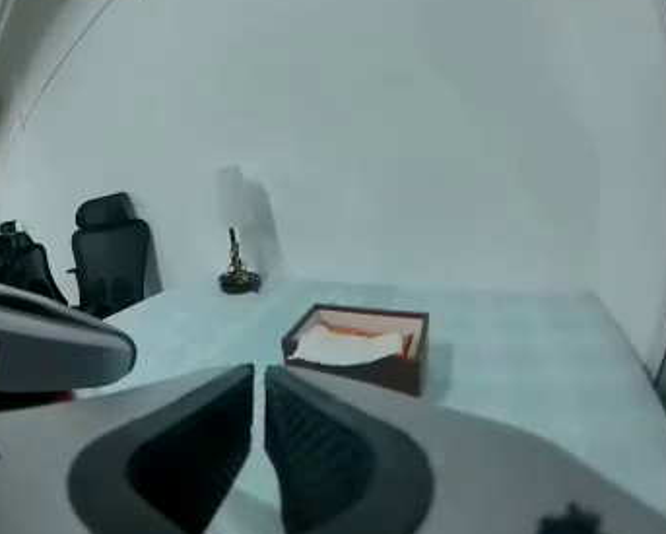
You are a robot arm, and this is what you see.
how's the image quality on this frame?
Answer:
Soft and a bit blurry, with a cool bluish-green tint
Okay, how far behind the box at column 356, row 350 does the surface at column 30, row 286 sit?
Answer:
95.6 cm.
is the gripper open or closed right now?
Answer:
Nearly closed, small gap between fingers
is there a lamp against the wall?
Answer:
Yes, a table lamp
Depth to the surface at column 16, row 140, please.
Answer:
175.2 cm.
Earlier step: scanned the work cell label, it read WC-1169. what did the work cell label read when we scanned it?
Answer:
WC-1169
